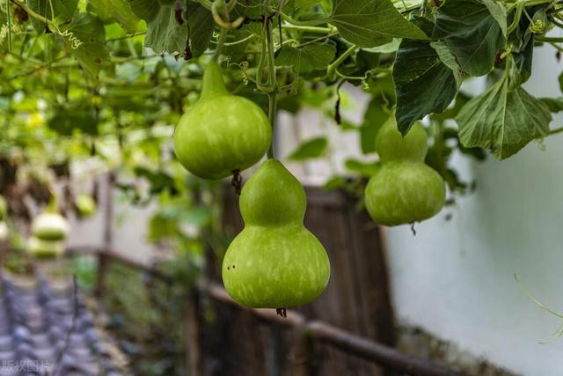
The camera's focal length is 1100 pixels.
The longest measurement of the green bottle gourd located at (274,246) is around 0.19 metres.
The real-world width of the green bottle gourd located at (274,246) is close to 0.12 metres.
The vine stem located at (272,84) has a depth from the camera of 1.37 metres.
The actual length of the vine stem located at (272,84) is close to 0.18 metres.
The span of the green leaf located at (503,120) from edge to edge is 0.13 metres.
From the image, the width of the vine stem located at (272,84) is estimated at 0.01 metres.
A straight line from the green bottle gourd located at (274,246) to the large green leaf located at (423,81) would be 0.31 metres long.
